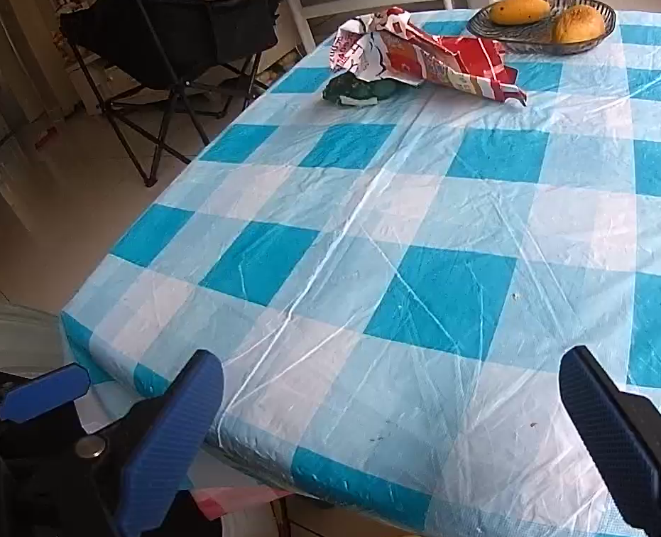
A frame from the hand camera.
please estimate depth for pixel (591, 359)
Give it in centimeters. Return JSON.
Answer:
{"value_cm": 9.0}
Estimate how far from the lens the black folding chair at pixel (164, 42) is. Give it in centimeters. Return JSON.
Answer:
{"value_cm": 90.7}
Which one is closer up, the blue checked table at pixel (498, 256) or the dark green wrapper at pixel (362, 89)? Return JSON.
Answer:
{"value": "blue checked table"}
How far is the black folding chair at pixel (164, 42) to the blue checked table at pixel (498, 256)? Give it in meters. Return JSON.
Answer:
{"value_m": 1.020}
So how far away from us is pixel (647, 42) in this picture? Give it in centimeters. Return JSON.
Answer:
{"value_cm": 27.9}
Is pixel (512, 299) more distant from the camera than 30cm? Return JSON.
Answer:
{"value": false}
